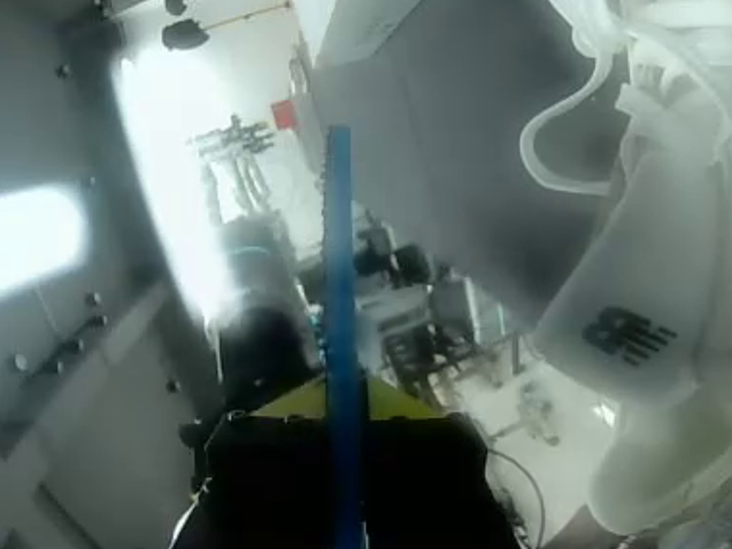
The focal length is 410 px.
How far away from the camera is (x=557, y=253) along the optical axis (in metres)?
0.325

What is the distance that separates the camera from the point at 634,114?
0.097m

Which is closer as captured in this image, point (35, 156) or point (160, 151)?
point (35, 156)

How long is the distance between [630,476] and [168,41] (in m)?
4.855

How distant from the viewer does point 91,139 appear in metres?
3.733

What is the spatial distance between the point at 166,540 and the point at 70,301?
7.840 feet

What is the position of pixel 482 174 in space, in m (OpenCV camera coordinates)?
(0.126, -0.105, 0.415)

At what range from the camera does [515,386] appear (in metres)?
2.548

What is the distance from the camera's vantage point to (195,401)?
4.830 meters

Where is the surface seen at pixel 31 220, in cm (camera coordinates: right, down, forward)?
(-267.3, -34.5, 243.4)

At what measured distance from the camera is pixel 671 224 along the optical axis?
8.6cm

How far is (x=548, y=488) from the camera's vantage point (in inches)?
96.00

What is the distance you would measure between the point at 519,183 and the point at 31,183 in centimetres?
373.9

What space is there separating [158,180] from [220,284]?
4.460 meters

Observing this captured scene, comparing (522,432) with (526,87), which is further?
(522,432)

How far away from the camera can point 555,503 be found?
236.2 cm

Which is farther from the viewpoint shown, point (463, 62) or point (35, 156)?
point (35, 156)
